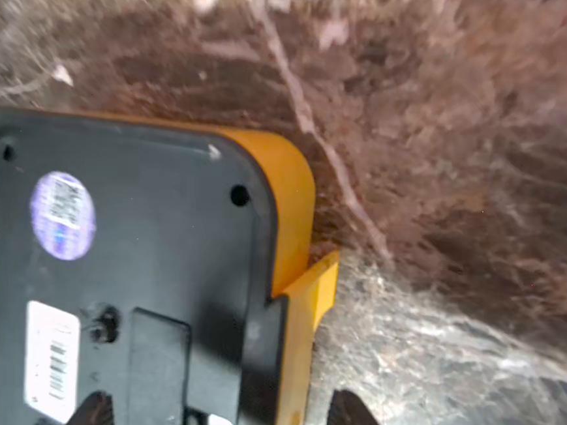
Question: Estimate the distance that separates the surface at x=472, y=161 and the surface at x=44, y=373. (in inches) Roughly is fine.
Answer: approximately 5 in

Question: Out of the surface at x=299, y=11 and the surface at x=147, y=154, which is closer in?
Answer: the surface at x=147, y=154

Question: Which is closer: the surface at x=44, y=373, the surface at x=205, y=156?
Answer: the surface at x=205, y=156

